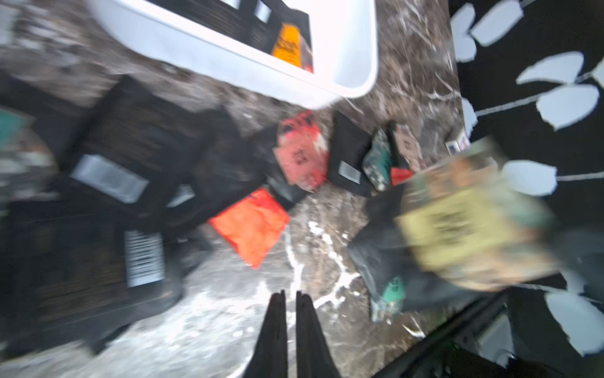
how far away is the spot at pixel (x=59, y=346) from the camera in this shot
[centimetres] 12.6
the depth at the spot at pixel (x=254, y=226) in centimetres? 18.4
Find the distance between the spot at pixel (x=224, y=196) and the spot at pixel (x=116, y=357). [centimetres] 11.8
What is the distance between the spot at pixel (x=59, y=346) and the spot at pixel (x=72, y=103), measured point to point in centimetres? 14.1
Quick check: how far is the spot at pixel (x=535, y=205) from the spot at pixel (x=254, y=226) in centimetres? 18.1
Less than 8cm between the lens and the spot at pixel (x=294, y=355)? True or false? false
